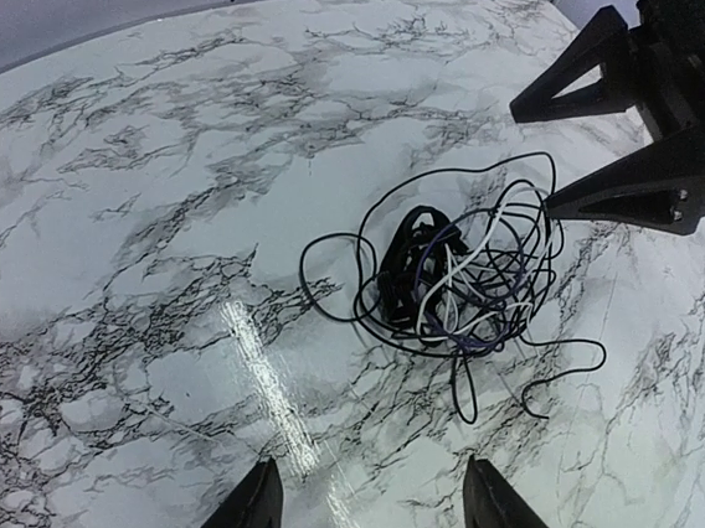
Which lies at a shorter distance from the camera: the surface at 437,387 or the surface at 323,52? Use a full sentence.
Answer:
In the depth comparison of the surface at 437,387 and the surface at 323,52, the closer one is the surface at 437,387.
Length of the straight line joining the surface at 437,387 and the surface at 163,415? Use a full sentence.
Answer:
Taking depth into account, the surface at 437,387 and the surface at 163,415 are 15.8 cm apart.
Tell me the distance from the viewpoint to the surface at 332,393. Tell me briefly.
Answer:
The surface at 332,393 sits 22.6 cm from the camera.
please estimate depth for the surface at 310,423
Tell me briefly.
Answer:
The surface at 310,423 sits 21.6 cm from the camera.
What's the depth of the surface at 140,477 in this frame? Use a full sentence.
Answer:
The distance between the lens and the surface at 140,477 is 18.3 cm.
